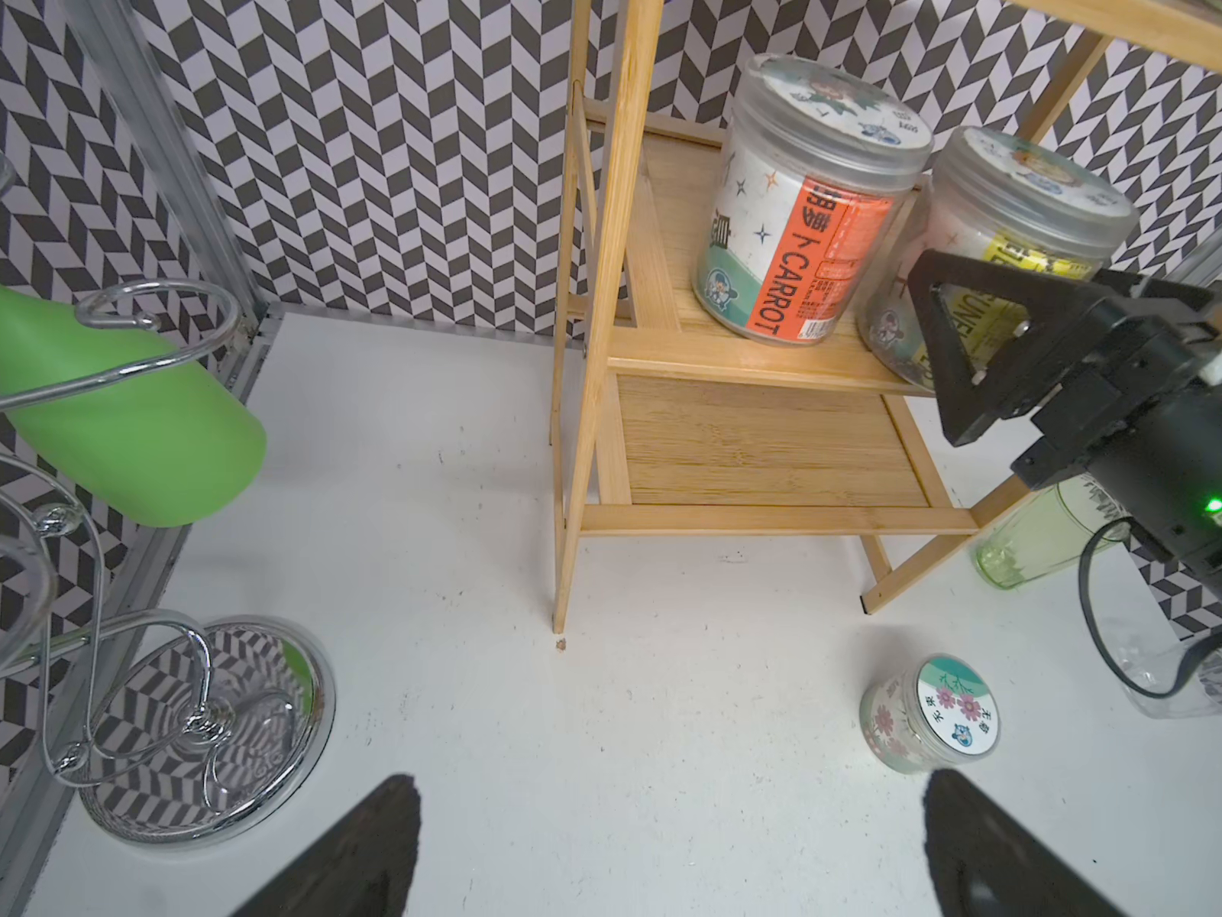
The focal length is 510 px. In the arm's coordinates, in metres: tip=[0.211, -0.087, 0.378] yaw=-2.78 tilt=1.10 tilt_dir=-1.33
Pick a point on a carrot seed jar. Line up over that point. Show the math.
Carrot seed jar: pixel (829, 147)
Going straight down, the gripper lands at: (538, 856)
Gap right in the picture: about 0.061 m
Gap up in the picture: about 0.195 m
Picture right, in the arm's axes = (cos(yaw), sin(yaw)) = (cos(-2.78), sin(-2.78)) = (-0.935, -0.354)
Picture up, in the arm's axes = (-sin(yaw), cos(yaw)) = (0.354, -0.935)
Move = gap right * picture right + gap up * picture up = 0.061 * (-0.935, -0.354) + 0.195 * (0.354, -0.935) = (0.012, -0.204) m
Target = tip + move = (0.211, -0.087) + (0.012, -0.204) = (0.223, -0.291) m
Length of the move = sqrt(0.012^2 + (-0.204)^2) = 0.204 m
Lined up already (within 0.02 m)? 0.204 >= 0.02, so no
